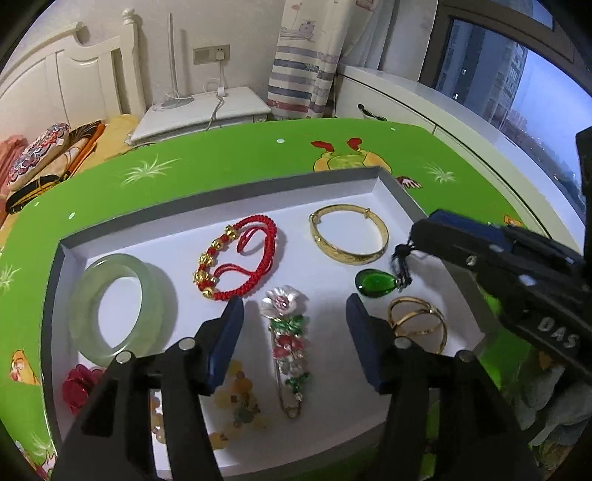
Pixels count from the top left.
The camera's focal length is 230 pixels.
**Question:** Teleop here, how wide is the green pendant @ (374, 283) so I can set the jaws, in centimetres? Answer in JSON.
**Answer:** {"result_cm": 1.9}

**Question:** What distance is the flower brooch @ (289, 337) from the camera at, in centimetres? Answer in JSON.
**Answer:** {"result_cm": 11.4}

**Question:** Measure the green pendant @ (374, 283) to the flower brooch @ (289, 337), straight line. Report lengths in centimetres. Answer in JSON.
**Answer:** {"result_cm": 6.6}

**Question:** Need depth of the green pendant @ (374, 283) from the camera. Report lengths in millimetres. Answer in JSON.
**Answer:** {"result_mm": 141}

